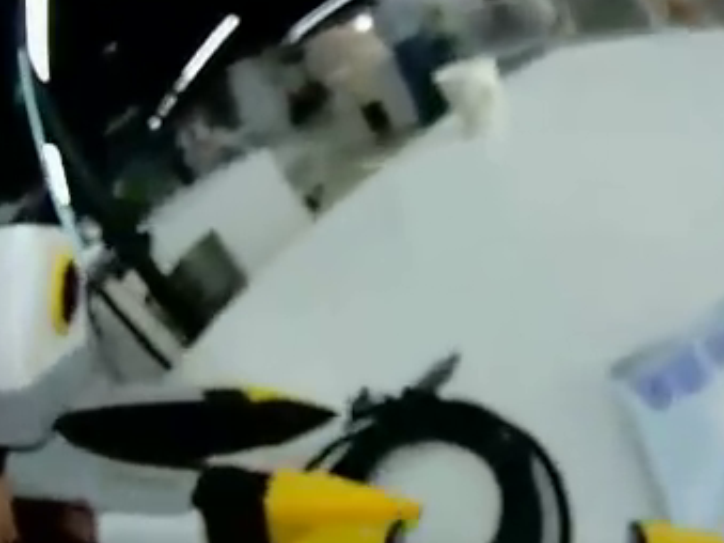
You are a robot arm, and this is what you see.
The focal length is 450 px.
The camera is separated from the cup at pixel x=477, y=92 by 48 centimetres.
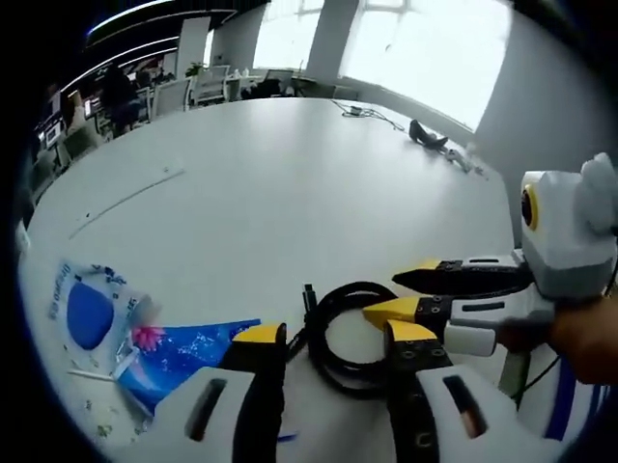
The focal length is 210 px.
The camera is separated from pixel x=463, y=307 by 10 centimetres.
